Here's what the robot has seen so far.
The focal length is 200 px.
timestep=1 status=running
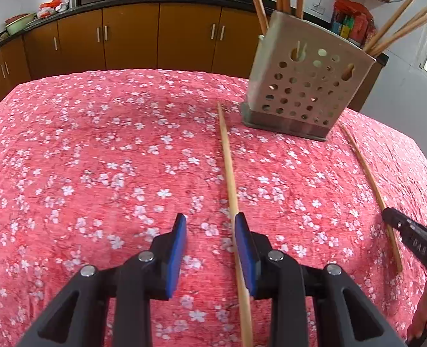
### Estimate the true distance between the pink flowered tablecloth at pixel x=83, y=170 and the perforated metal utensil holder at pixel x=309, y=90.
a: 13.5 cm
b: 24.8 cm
b

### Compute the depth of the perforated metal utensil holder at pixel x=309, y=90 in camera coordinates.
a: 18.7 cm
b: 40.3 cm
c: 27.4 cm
a

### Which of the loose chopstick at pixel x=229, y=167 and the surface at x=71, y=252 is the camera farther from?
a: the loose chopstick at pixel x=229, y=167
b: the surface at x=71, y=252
a

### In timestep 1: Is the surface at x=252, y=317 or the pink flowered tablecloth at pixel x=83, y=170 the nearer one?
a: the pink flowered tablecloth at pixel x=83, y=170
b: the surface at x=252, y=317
b

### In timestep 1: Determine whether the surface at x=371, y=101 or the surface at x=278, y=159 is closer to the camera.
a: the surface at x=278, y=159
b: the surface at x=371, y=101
a

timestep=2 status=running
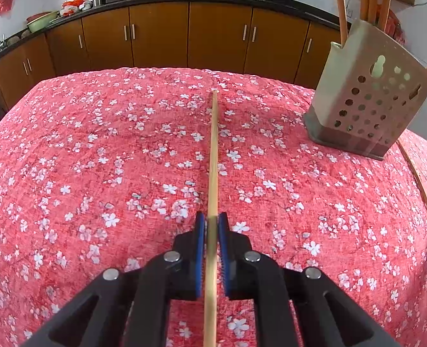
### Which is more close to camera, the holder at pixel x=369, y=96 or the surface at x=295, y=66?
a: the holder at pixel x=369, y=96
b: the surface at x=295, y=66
a

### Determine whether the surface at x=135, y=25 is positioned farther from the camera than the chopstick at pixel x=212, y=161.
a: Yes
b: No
a

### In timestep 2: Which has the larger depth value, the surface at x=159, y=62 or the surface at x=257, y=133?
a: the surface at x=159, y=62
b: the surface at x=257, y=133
a

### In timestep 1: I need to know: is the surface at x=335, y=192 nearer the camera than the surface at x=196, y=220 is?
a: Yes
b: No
b

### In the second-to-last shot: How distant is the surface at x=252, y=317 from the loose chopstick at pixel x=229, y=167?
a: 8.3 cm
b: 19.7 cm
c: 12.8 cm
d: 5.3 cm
c

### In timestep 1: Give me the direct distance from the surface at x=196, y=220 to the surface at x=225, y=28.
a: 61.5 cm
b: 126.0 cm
b

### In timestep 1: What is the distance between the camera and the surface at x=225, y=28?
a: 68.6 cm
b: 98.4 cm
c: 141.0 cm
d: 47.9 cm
b

